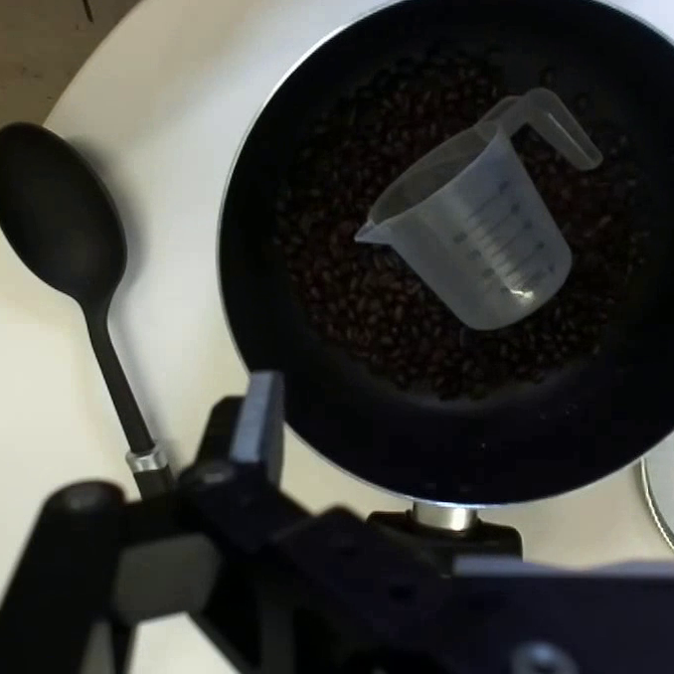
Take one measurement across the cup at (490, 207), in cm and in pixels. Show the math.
Physical size: about 10.3 cm
Endpoints: (437, 146), (559, 288)
Size in pixels = sqrt((559 - 437)^2 + (288 - 146)^2) = 187 px
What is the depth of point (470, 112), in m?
0.399
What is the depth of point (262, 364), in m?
0.367
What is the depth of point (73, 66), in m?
1.072
